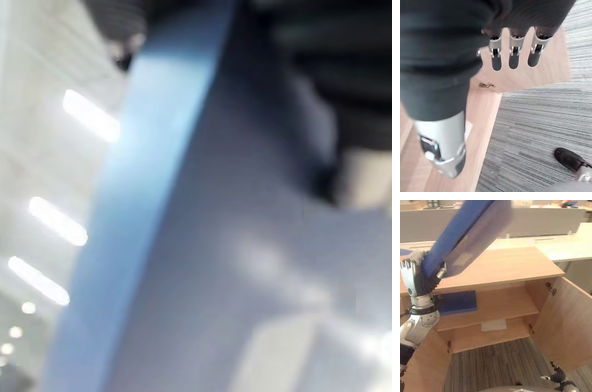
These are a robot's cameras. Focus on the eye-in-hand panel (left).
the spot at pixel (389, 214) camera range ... 13.6 cm
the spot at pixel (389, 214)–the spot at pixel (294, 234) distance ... 7.6 cm
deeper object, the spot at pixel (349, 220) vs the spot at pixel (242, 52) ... The spot at pixel (349, 220)
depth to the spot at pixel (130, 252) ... 7.4 cm
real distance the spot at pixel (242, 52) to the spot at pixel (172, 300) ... 7.4 cm
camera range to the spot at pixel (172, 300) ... 7.8 cm
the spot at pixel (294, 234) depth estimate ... 10.0 cm
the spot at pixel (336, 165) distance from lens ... 8.3 cm
